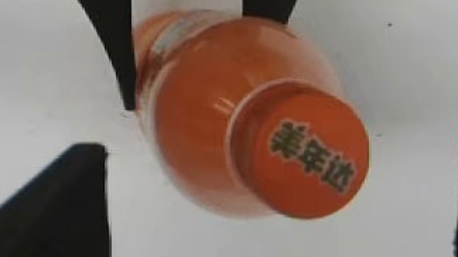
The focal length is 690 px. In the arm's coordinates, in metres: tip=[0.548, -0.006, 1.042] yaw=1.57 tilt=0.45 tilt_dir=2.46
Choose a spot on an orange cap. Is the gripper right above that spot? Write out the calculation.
Orange cap: at (311, 151)
Where the gripper would land: (237, 149)
Error right in the image: about 0.015 m
Error up in the image: about -0.001 m
Image right, in the arm's axes = (cos(yaw), sin(yaw)) = (cos(1.57), sin(1.57)) = (0.001, 1.000)
Image up, in the arm's axes = (-sin(yaw), cos(yaw)) = (-1.000, 0.001)
Move = error right * image right + error up * image up = 0.015 * (0.001, 1.000) + (-0.001) * (-1.000, 0.001) = (0.001, 0.015) m
Goal = tip + move = (0.548, -0.006) + (0.001, 0.015) = (0.549, 0.009) m
Distance to move = sqrt(0.001^2 + 0.015^2) = 0.015 m
Lined up (within 0.02 m)? 0.015 < 0.02, so yes
